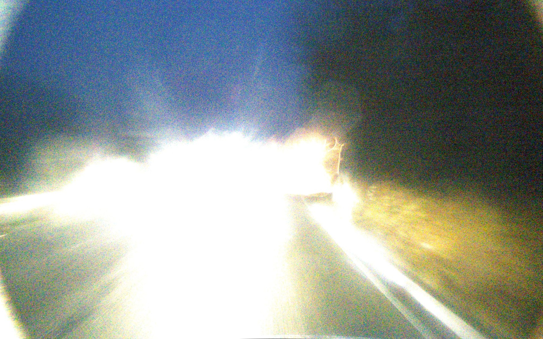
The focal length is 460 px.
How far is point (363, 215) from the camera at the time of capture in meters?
13.9

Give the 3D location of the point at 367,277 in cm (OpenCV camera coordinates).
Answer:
(134, 155, 669)

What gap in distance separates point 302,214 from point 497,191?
7.94 m

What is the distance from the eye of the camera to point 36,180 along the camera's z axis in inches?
625

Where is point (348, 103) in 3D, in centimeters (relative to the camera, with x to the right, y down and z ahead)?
(412, -341, 2582)

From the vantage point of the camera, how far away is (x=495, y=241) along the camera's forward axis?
698 centimetres

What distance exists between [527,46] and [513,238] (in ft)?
13.7

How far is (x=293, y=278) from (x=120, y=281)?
2.38 meters

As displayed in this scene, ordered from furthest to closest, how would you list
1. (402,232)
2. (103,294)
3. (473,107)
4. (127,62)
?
1. (127,62)
2. (473,107)
3. (402,232)
4. (103,294)

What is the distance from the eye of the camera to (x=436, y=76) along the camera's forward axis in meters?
13.2

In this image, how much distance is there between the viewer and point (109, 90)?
1674 cm

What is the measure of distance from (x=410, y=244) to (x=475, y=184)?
2703 mm

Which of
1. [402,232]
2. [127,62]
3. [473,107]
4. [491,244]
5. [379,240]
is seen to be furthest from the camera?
[127,62]

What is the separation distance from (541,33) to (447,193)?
13.2 ft

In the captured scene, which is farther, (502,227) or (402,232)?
(402,232)

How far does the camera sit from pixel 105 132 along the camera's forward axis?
16.7 meters

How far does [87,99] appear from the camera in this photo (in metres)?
16.4

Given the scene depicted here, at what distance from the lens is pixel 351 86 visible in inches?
916

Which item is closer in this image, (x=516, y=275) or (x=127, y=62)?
(x=516, y=275)

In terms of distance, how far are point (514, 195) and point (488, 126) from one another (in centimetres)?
413

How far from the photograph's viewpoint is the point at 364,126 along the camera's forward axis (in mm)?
23271

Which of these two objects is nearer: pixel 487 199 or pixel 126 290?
pixel 126 290

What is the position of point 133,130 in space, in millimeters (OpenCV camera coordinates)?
(-5320, -1310, 17101)
